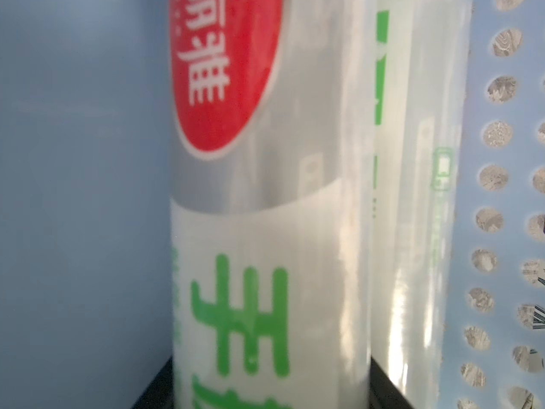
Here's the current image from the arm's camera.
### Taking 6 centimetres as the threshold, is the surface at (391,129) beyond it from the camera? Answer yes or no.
yes

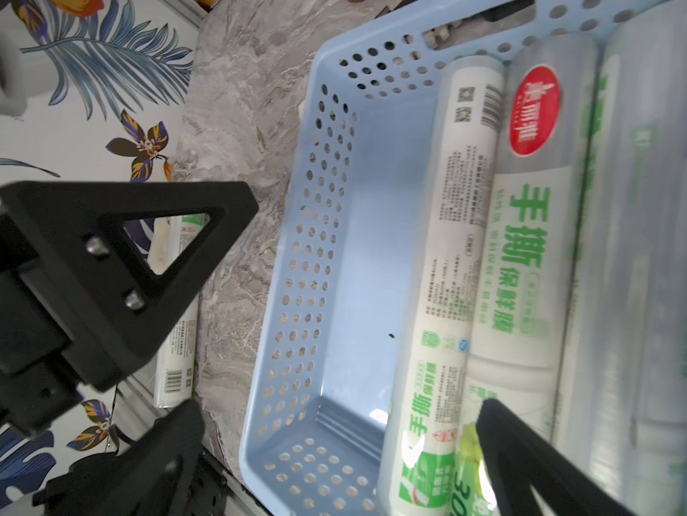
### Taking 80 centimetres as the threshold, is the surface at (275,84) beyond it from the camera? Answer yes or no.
no

